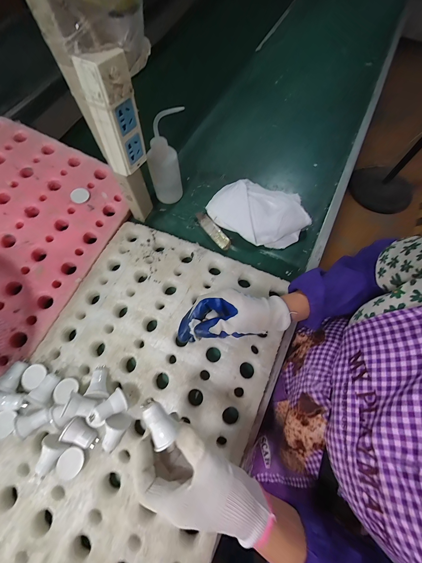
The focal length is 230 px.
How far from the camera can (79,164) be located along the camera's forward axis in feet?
1.611

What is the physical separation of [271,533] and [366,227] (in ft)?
5.827

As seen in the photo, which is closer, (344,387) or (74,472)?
(344,387)

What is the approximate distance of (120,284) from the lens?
41.6 cm

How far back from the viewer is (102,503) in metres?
0.301

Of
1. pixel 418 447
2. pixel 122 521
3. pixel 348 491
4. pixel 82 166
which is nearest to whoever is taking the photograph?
pixel 418 447

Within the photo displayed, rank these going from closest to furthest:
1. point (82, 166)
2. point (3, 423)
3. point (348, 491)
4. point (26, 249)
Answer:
point (348, 491) → point (3, 423) → point (26, 249) → point (82, 166)

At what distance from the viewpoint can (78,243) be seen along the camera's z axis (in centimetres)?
44.3

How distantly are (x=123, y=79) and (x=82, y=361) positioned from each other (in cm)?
39.6

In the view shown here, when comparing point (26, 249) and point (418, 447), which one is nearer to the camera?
point (418, 447)

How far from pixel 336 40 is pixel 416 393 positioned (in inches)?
28.69

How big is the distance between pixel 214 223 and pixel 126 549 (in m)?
0.521

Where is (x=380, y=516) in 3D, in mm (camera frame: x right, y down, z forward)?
(150, 208, 200)

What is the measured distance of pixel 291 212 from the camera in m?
0.473

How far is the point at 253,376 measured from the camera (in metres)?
0.356

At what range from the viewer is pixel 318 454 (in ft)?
1.028

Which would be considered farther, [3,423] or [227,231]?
[227,231]

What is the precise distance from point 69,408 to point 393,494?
366 mm

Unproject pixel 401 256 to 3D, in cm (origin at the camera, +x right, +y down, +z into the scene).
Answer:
(24.5, -3.3, 29.0)

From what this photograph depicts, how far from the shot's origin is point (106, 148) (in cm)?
31.8

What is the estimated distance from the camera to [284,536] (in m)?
0.225

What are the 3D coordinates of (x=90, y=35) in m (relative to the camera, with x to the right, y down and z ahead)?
(-0.126, -0.256, 0.235)

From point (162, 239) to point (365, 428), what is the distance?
1.351ft
